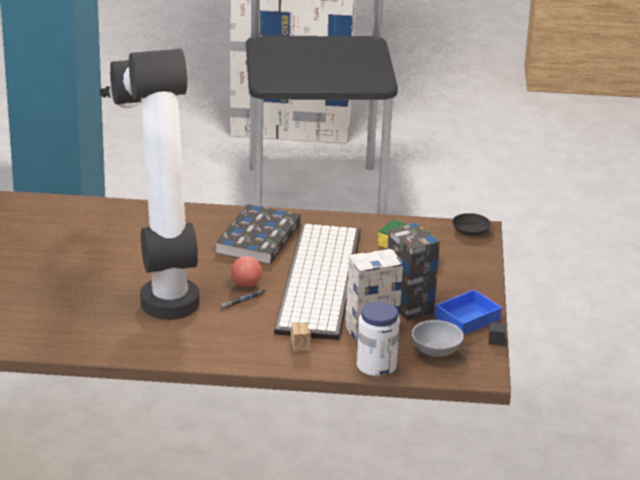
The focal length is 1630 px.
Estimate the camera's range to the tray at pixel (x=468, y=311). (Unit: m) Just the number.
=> 3.33
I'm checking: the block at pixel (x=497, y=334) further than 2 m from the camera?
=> Yep
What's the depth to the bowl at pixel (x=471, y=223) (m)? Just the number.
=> 3.64
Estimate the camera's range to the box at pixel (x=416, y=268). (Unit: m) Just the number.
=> 3.24
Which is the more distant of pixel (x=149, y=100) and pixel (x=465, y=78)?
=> pixel (x=465, y=78)
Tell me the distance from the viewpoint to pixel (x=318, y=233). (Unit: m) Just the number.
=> 3.56
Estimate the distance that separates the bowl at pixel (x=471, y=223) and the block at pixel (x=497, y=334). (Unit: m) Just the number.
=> 0.48
